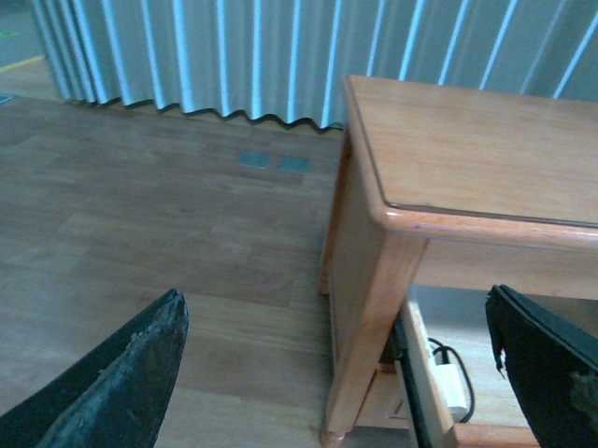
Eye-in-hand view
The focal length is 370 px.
Operator: In this image, how far are the gripper's fingertips from the charger seen at x=453, y=393 (cm)?
Robot: approximately 31.9 cm
